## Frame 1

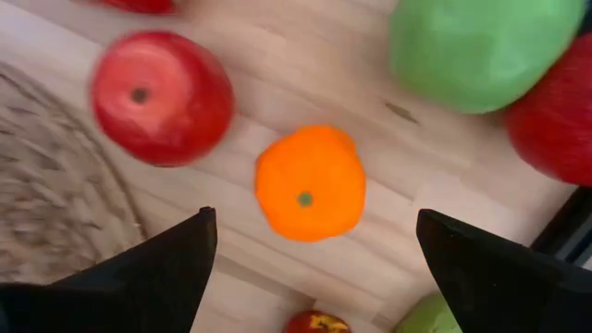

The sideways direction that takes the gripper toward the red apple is left.
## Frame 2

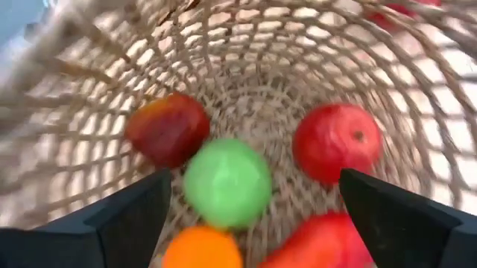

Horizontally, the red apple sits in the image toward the right.
